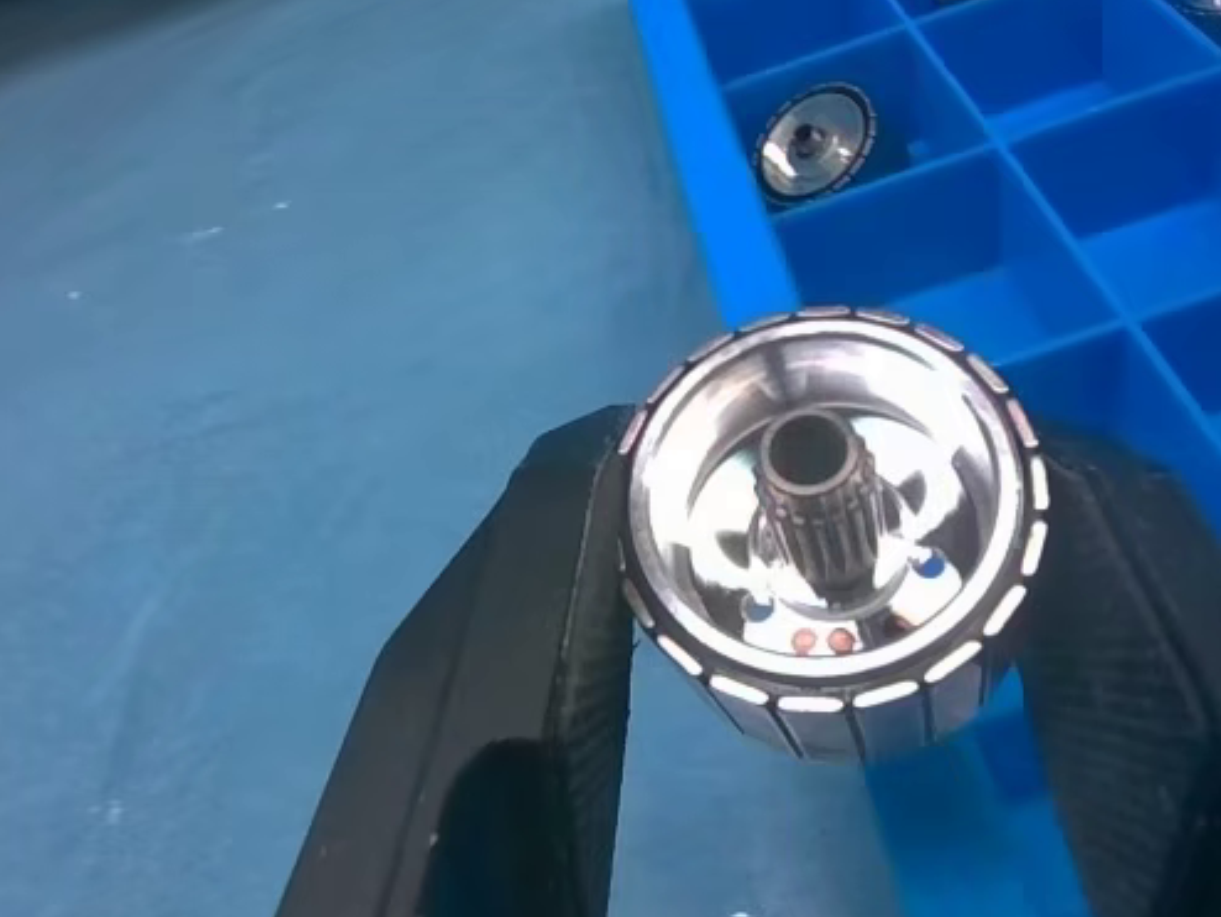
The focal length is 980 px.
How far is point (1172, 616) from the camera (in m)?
0.064
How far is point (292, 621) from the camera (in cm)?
23.2
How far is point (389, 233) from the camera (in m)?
0.333
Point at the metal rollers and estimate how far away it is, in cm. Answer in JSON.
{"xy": [831, 525], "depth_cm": 8.1}
